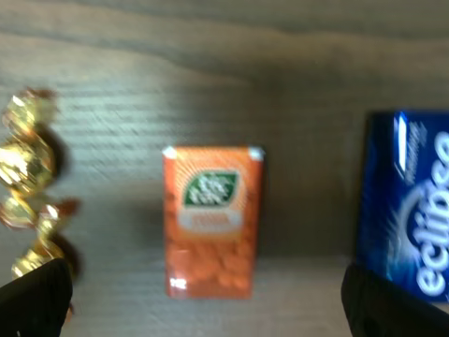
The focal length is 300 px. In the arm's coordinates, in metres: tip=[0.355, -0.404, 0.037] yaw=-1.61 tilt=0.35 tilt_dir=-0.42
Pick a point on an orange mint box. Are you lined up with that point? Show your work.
Orange mint box: at (210, 221)
Going straight down, the gripper lands at: (196, 248)
Error right in the picture ≈ 0.005 m
Error up in the picture ≈ 0.012 m
Picture right, in the arm's axes = (cos(yaw), sin(yaw)) = (cos(-1.61), sin(-1.61)) = (-0.039, -0.999)
Picture up, in the arm's axes = (-sin(yaw), cos(yaw)) = (0.999, -0.039)
Move = error right · picture right + error up · picture up = 0.005 · (-0.039, -0.999) + 0.012 · (0.999, -0.039) = (0.012, -0.005) m
Goal = tip + move = (0.355, -0.404) + (0.012, -0.005) = (0.367, -0.409) m
Distance to move = √(0.012² + (-0.005)²) = 0.013 m
Lined up (within 0.02 m)? 0.013 < 0.02, so yes
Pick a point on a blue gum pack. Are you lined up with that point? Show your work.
Blue gum pack: at (425, 207)
Going straight down, the gripper lands at: (196, 248)
Error right in the picture ≈ 0.083 m
Error up in the picture ≈ 0.020 m
Picture right, in the arm's axes = (cos(yaw), sin(yaw)) = (cos(-1.61), sin(-1.61)) = (-0.039, -0.999)
Picture up, in the arm's axes = (-sin(yaw), cos(yaw)) = (0.999, -0.039)
Move = error right · picture right + error up · picture up = 0.083 · (-0.039, -0.999) + 0.020 · (0.999, -0.039) = (0.017, -0.084) m
Goal = tip + move = (0.355, -0.404) + (0.017, -0.084) = (0.372, -0.488) m
Distance to move = √(0.017² + (-0.084)²) = 0.086 m
Lined up (within 0.02 m)? 0.086 ≥ 0.02, so no
